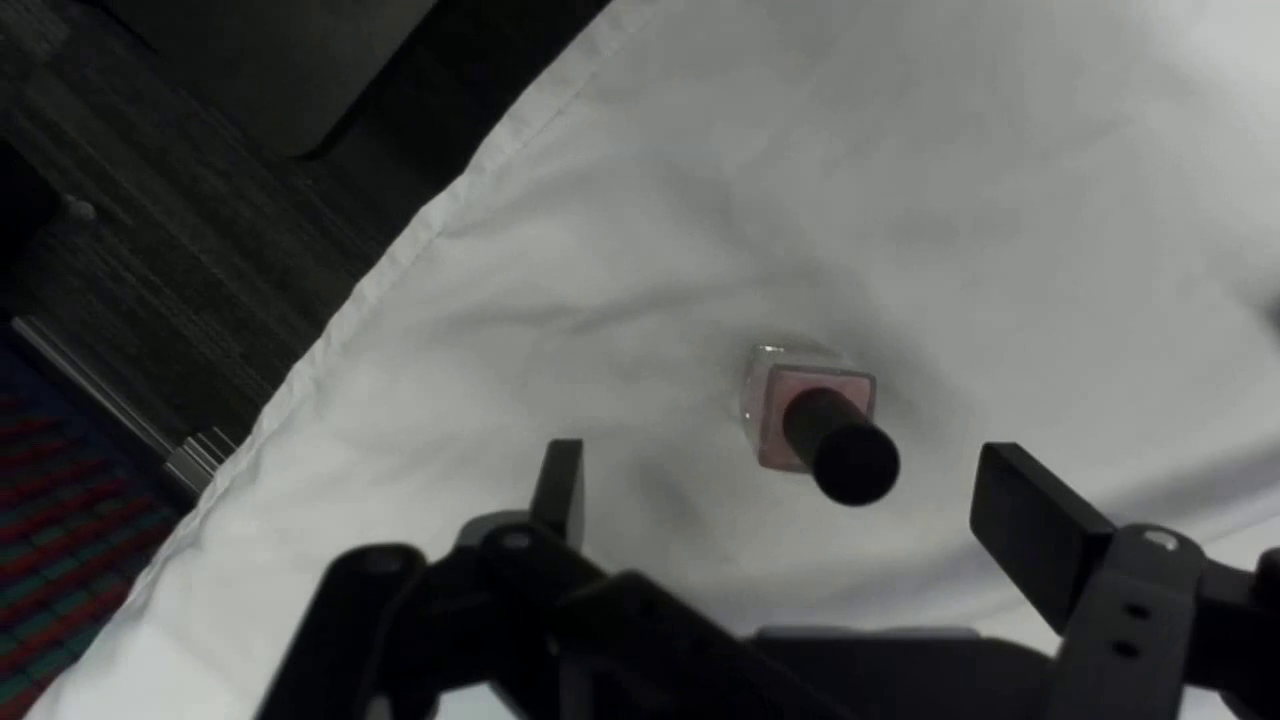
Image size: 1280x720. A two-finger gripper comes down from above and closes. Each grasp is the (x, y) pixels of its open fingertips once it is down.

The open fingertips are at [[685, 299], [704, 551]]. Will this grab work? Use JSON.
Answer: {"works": false, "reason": "misses"}

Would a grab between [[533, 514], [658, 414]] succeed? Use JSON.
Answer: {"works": false, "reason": "misses"}

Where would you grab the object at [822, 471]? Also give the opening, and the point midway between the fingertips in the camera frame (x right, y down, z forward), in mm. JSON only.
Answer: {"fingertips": [[761, 483], [886, 372]], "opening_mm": 39, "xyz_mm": [42, 15, 174]}

